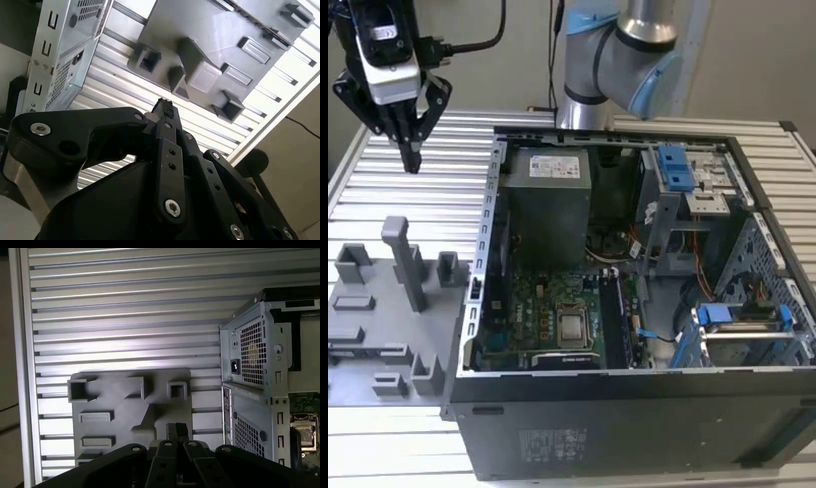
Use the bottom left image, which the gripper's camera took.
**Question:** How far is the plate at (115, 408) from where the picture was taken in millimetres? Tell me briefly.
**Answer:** Along the camera's viewing axis, the plate at (115, 408) is 356 mm out.

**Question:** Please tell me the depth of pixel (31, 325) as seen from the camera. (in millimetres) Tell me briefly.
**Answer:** Pixel (31, 325) appears at a camera distance of 367 mm.

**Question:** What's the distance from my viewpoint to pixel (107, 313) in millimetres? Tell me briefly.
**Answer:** Seen from the camera, pixel (107, 313) lies at a depth of 358 mm.

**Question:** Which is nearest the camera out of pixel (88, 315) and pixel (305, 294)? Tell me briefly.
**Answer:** Comparing pixel (88, 315) and pixel (305, 294), the smaller distance from the camera belongs to pixel (305, 294).

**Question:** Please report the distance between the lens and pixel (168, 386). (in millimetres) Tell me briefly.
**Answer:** In camera coordinates, pixel (168, 386) has a depth of 314 mm.

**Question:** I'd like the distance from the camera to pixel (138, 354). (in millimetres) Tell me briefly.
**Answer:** The z-distance from the camera to pixel (138, 354) is 358 mm.

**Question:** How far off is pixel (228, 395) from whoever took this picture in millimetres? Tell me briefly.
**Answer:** The depth of pixel (228, 395) is 312 mm.

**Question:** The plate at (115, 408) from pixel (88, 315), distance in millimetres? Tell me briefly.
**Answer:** A string stretched from the plate at (115, 408) to pixel (88, 315) would measure 176 mm.

